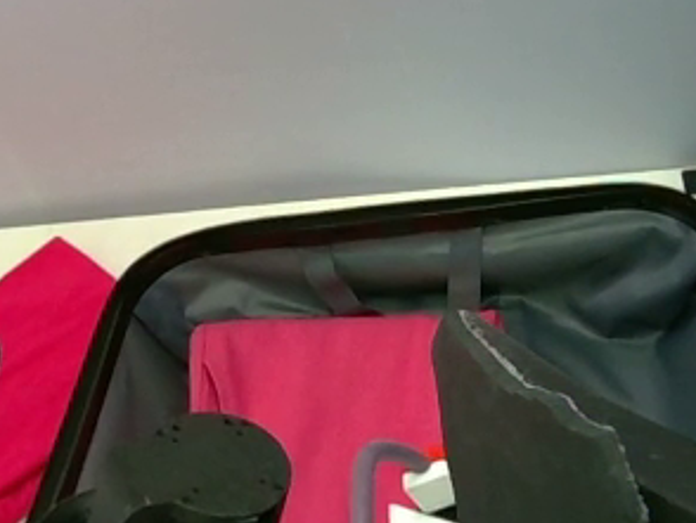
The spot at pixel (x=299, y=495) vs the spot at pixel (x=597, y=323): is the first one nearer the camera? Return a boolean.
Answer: True
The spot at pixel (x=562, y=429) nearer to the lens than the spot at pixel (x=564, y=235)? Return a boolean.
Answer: True
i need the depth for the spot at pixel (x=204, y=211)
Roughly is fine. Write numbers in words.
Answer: Ninety-two centimetres.
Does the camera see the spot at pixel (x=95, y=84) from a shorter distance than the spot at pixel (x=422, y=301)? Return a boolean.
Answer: False
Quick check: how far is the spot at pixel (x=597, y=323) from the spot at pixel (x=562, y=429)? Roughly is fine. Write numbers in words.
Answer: Sixty centimetres.
